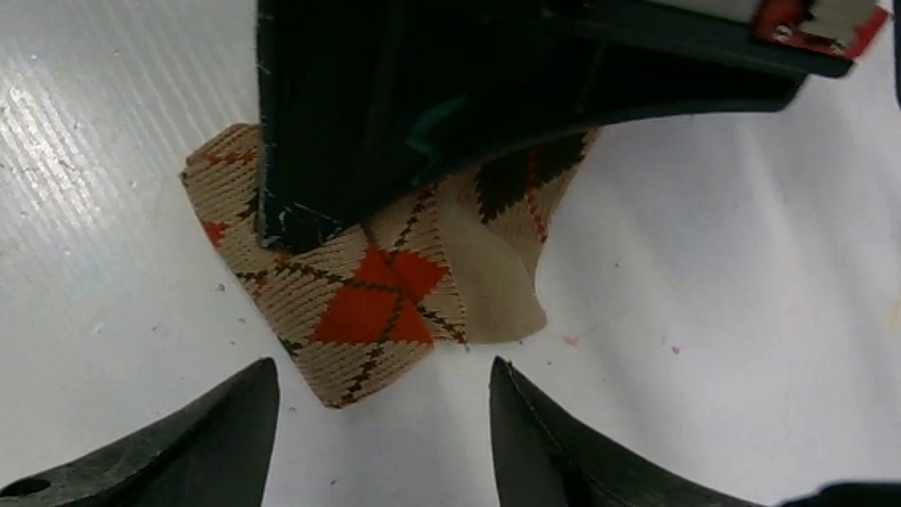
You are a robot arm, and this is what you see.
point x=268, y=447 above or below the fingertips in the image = below
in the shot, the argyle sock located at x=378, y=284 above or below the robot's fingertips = above
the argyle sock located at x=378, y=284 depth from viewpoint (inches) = 7.2
